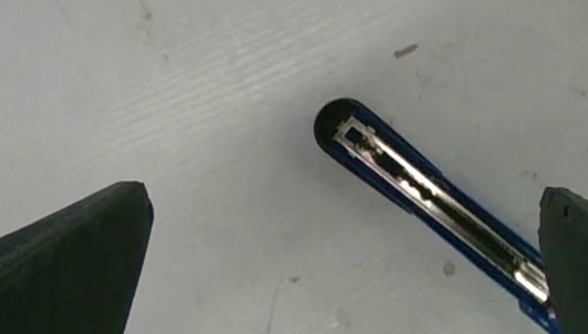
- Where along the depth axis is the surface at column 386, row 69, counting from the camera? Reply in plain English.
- The surface at column 386, row 69 sits 31.9 cm from the camera.
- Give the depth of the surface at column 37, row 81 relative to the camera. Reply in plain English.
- The surface at column 37, row 81 has a depth from the camera of 32.6 cm.
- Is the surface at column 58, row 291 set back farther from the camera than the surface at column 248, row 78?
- No.
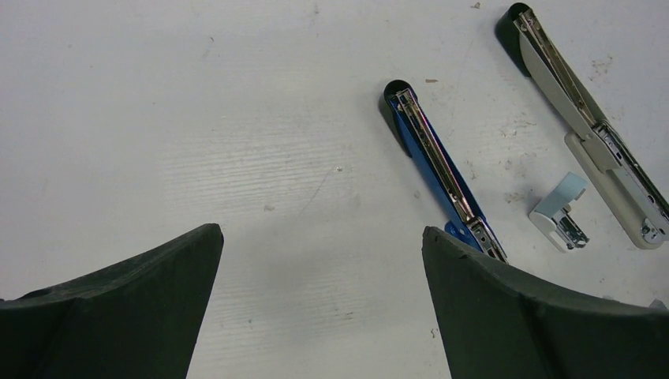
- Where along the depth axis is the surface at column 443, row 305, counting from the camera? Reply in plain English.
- The surface at column 443, row 305 sits 12.2 cm from the camera.
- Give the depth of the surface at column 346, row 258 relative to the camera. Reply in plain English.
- The surface at column 346, row 258 has a depth from the camera of 30.8 cm.
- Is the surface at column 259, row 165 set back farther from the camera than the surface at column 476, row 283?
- Yes.
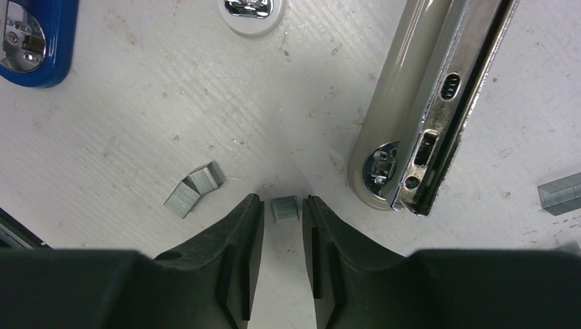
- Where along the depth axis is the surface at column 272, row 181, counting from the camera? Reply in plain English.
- The surface at column 272, row 181 sits 14.9 cm from the camera.
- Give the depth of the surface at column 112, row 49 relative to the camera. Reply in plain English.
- The surface at column 112, row 49 has a depth from the camera of 13.5 cm.
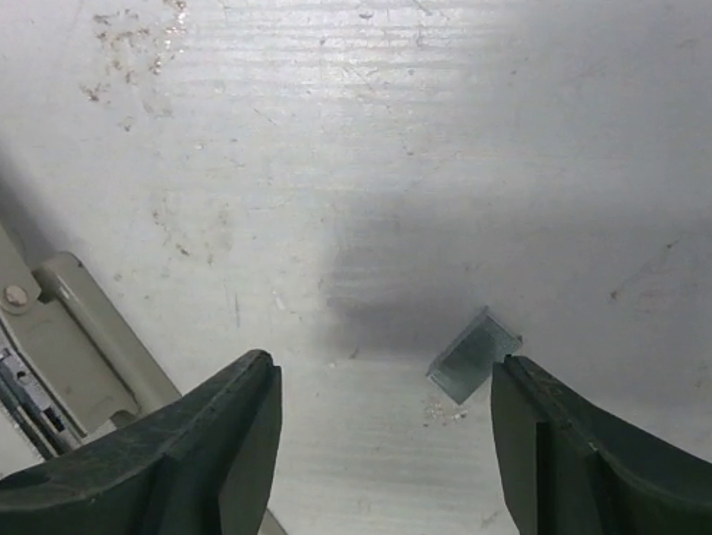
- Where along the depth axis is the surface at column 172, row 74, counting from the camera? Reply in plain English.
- The surface at column 172, row 74 sits 16.5 cm from the camera.
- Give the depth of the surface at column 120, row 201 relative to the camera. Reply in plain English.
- The surface at column 120, row 201 has a depth from the camera of 18.0 cm.
